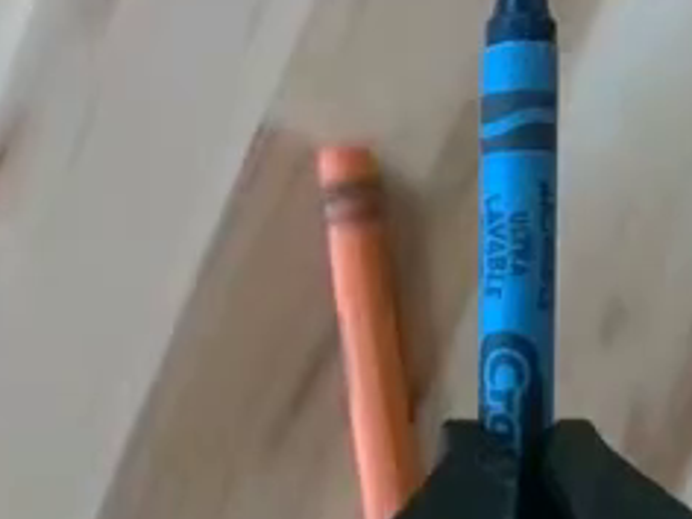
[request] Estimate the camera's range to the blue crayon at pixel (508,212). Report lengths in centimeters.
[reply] 10.2 cm.
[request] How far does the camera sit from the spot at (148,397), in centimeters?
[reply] 16.5 cm.
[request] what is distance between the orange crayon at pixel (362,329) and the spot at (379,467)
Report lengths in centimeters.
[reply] 2.3 cm.
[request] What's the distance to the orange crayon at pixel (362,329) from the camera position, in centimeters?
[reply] 15.2 cm.
